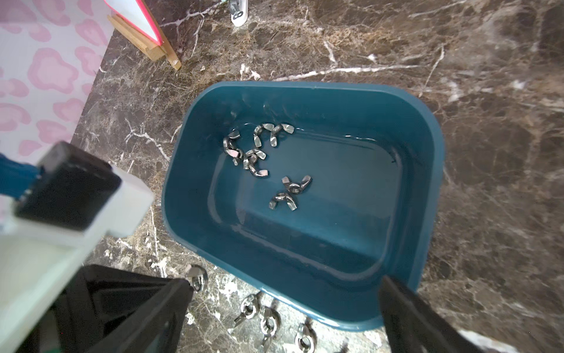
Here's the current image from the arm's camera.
**From this vantage point, how far off is the surface at 61,33?**
462 mm

**From this vantage point, how far off is the surface at 168,23?**
406 mm

**From this vantage point, how far off is the surface at 298,208?**
222 mm

**From this vantage point, how far off is the surface at 264,20?**
301 mm

**From this vantage point, how far off is the surface at 455,115?**
182 mm

**From this vantage point, how far off is the surface at 263,212?**
237 mm

**From the viewpoint of this shot, is the surface at 49,54 under 200 mm away? Reply YES or NO.**
NO

**Find the real distance, not the image one, between the surface at 61,33 and the surface at 264,20.**
523 mm

